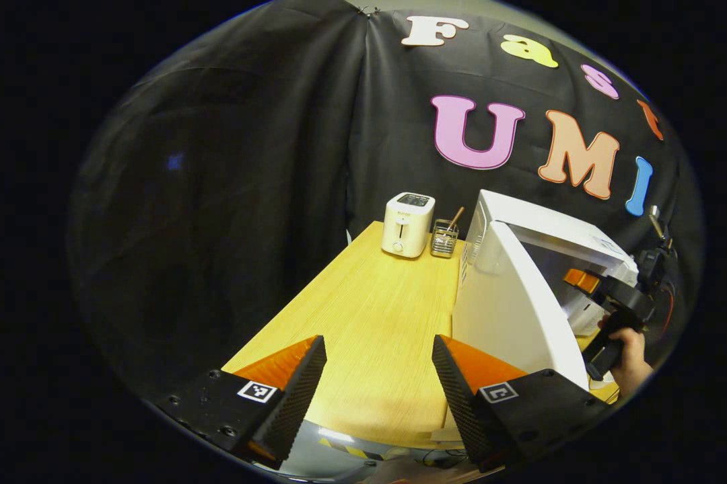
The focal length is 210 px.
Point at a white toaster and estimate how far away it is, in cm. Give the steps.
Location: (410, 207)
Endpoints: (384, 220), (429, 228)
Apparent span = √((429 - 384)² + (228 - 220)²) = 46 px
Real span ≈ 13.4 cm
Depth = focal length · real span / apparent span = 210 · 13.4 / 46 = 61.2 cm
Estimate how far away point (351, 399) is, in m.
0.245
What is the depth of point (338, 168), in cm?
77.0
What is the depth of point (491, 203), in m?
0.421
